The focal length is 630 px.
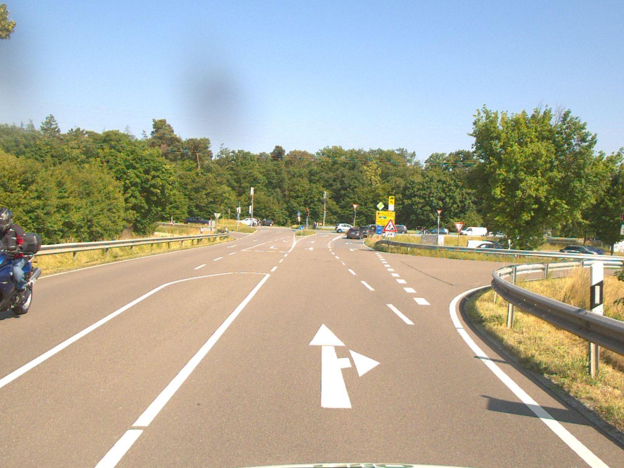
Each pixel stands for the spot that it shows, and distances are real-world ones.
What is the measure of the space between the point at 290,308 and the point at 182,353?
4.82 m

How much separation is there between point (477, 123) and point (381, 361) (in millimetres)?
36611

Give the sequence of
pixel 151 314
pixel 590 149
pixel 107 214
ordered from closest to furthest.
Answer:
pixel 151 314
pixel 590 149
pixel 107 214

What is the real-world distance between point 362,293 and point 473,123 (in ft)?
93.9

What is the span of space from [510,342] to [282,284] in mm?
9453

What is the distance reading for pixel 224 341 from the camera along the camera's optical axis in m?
8.69

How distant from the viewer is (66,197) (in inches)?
1824

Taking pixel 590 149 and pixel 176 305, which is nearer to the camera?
pixel 176 305

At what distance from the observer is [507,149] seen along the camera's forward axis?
40133mm

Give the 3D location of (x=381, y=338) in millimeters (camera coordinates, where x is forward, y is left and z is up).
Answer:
(9199, -1012, -1456)

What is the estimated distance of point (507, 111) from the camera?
41603 millimetres

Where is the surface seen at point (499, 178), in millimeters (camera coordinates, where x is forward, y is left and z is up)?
(39215, -11759, 3352)

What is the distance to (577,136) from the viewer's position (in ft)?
131

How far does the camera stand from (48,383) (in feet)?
20.6

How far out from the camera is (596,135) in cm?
3855

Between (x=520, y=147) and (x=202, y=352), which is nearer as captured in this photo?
(x=202, y=352)

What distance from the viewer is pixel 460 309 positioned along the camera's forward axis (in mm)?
12980

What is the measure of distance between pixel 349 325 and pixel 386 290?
652 centimetres

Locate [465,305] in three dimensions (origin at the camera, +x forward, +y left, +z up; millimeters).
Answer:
(13916, -3417, -1519)

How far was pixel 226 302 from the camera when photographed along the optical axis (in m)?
13.1

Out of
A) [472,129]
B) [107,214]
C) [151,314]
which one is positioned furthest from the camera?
[107,214]

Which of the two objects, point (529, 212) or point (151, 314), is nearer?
point (151, 314)

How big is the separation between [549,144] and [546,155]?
202 centimetres
